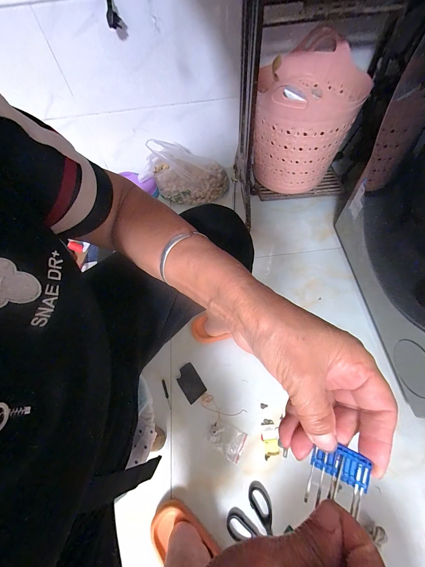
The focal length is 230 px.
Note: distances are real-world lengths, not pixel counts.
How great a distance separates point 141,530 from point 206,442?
0.609ft

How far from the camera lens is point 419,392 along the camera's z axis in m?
0.50

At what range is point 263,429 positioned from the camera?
54.6cm

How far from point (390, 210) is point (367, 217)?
0.206ft

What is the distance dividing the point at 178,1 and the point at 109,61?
274 millimetres

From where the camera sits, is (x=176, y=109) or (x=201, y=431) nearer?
(x=201, y=431)

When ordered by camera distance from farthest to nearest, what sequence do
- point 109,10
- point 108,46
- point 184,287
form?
1. point 108,46
2. point 109,10
3. point 184,287

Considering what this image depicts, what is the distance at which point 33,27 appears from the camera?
0.69 meters

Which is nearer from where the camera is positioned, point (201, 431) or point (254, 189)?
point (201, 431)

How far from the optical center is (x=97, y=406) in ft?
0.85

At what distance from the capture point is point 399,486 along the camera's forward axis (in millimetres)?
488

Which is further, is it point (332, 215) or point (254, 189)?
point (254, 189)

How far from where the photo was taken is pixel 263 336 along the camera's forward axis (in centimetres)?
15.5

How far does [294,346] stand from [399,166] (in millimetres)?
788

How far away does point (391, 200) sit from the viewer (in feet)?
2.39

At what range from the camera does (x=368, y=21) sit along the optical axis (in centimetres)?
57.1

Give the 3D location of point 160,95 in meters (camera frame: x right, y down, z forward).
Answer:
(-0.189, -0.686, 0.852)

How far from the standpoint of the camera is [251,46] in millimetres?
708

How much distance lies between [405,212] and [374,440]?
807 mm

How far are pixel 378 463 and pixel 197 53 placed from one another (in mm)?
1051

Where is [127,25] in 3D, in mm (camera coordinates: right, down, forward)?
(-253, -772, 700)

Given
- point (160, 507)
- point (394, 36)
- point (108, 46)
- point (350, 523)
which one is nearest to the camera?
point (350, 523)

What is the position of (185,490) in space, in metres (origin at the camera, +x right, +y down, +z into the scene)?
(-0.057, 0.440, 0.498)
